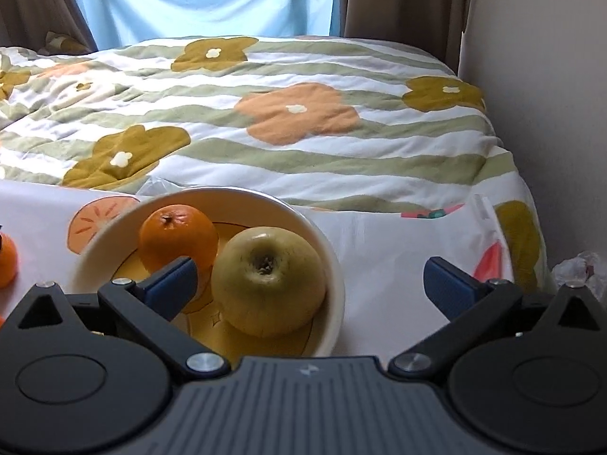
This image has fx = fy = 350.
Q1. For the part of the bowl located at column 109, row 256 to be kept by the crop, which half of the frame should be trimmed off, right or left?
A1. Right

Q2. If the bowl located at column 109, row 256 were pushed sideways toward the image's nearest edge, would it go right or left?
A2. Left

